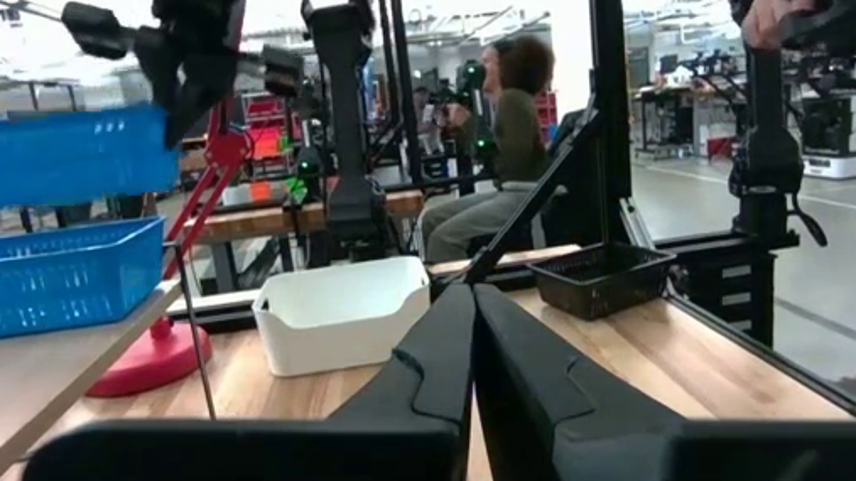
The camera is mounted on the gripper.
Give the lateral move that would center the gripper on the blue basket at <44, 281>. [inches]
left 11.1 inches
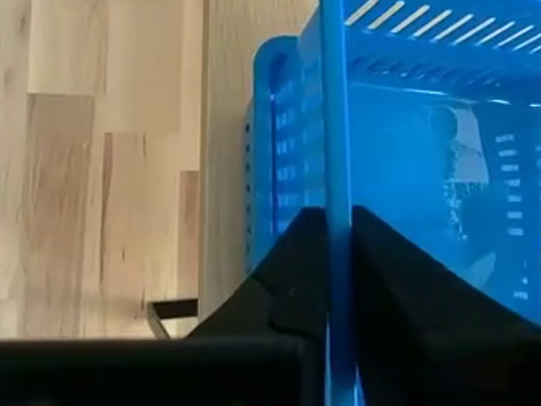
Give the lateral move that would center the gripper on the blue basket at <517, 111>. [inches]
right 3.1 inches
